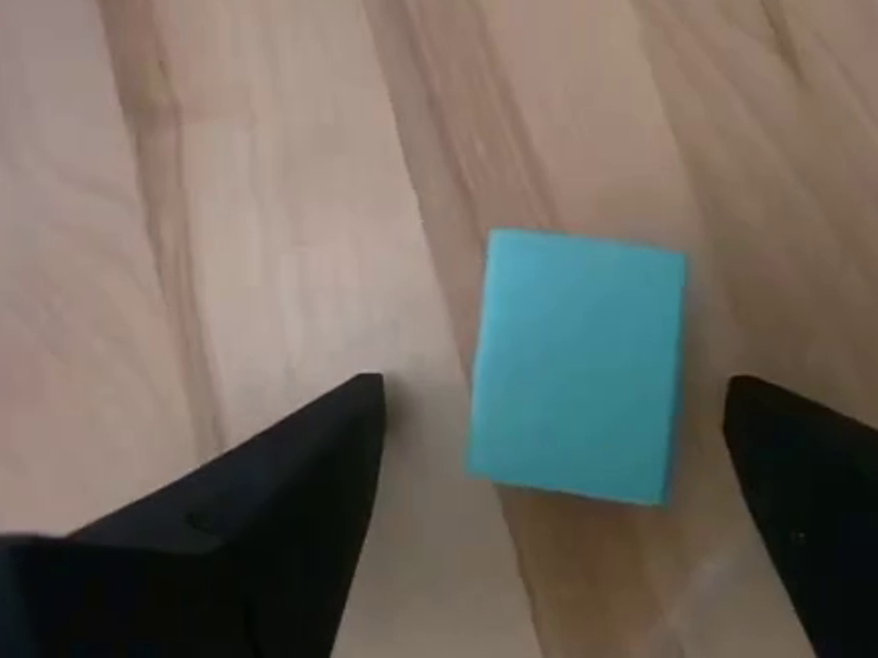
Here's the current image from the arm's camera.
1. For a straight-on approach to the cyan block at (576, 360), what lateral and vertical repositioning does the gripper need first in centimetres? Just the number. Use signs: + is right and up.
[0.1, 1.6]
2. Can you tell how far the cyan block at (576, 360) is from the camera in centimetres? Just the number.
9.3
